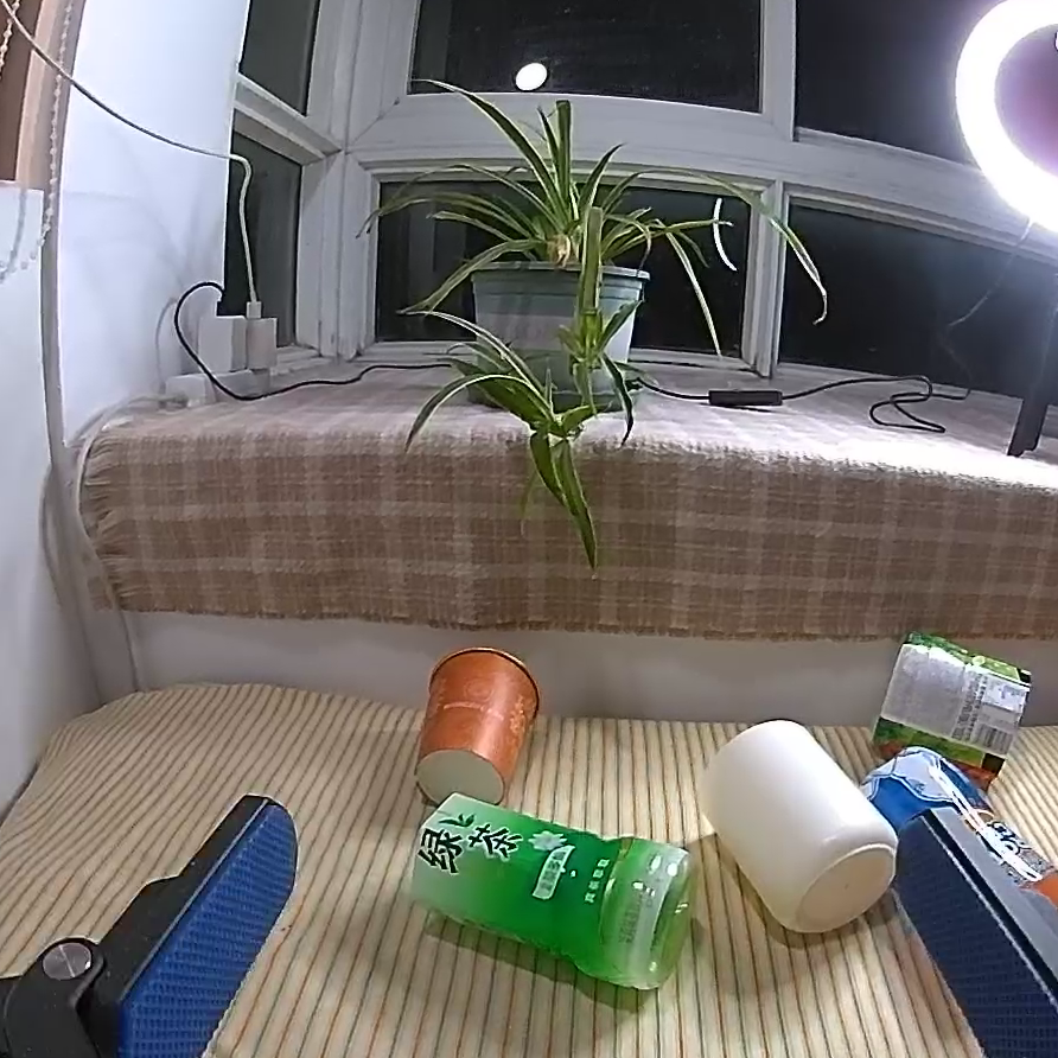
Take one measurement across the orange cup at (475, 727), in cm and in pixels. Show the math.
Real size ≈ 6.4 cm
Opposite edges: (423, 718), (530, 737)
Apparent size = √((530 - 423)² + (737 - 718)²) = 109 px
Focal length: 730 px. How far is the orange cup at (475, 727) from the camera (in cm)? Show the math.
Distance from the camera = focal length · real size / apparent size = 730 · 6.4 / 109 = 42.9 cm
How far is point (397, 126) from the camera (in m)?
0.989
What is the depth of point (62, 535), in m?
0.456
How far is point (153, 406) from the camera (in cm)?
53.1
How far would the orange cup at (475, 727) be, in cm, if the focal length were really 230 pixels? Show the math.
Distance from the camera = focal length · real size / apparent size = 230 · 6.4 / 109 = 13.5 cm
